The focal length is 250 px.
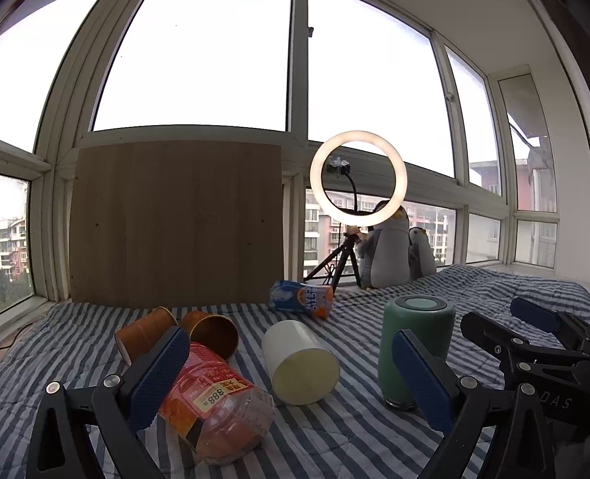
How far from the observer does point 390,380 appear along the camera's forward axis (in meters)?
0.207

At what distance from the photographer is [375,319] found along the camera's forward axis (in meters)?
0.476

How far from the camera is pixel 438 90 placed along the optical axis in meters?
0.997

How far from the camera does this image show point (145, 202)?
491mm

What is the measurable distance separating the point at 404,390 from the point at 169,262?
0.513 meters

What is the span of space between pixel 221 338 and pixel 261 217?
1.111ft

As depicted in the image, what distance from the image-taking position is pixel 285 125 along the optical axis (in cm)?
67.7

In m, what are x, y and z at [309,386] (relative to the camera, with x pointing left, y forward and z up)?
(-0.015, 0.225, -0.154)

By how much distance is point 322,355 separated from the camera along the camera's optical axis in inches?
9.01

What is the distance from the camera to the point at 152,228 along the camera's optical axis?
49.6cm

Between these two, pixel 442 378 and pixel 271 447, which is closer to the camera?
pixel 442 378

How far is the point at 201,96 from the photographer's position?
58.4 cm

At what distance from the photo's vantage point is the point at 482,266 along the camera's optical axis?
1.161 meters

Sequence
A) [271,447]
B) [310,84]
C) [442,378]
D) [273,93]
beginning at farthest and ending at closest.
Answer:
[310,84] > [273,93] > [271,447] > [442,378]

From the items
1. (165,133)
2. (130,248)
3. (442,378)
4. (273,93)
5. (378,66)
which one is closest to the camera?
(442,378)

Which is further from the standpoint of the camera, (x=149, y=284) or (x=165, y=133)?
(x=165, y=133)

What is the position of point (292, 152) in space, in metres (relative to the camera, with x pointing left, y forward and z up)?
(0.007, 0.666, 0.245)

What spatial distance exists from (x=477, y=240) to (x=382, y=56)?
3.766ft

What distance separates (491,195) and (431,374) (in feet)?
5.269

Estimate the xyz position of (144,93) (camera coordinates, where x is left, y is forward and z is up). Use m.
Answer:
(0.425, 0.519, 0.428)

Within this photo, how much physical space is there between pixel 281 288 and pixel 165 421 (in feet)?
1.177

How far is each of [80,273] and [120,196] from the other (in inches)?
8.32

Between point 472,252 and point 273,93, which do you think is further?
point 472,252
